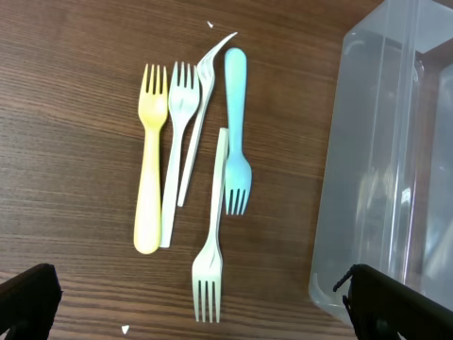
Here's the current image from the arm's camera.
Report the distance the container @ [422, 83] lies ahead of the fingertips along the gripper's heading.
In the pointing direction, the distance still to close between the jaws and the container @ [422, 83] is 30 cm.
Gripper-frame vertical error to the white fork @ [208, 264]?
The up/down move of the end effector in its own frame that lines it up with the white fork @ [208, 264] is 12 cm down.
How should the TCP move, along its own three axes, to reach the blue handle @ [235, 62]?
The TCP reaches the blue handle @ [235, 62] after a tool-frame translation of 3 cm right, 4 cm up and 24 cm forward.
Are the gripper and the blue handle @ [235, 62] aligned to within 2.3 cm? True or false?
False
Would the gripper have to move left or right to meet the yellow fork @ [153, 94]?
To grasp the yellow fork @ [153, 94], the jaws have to slide left.
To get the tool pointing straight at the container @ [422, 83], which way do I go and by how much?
The gripper is lined up with the container @ [422, 83] once it moves 26 cm right and 1 cm up.
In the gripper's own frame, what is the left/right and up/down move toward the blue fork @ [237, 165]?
Aligning the claw with the blue fork @ [237, 165] in the end effector's frame takes 3 cm right and 5 cm down.
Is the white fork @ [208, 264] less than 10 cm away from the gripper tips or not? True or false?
False
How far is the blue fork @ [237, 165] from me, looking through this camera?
Seen from the camera, the blue fork @ [237, 165] lies at a depth of 28 cm.
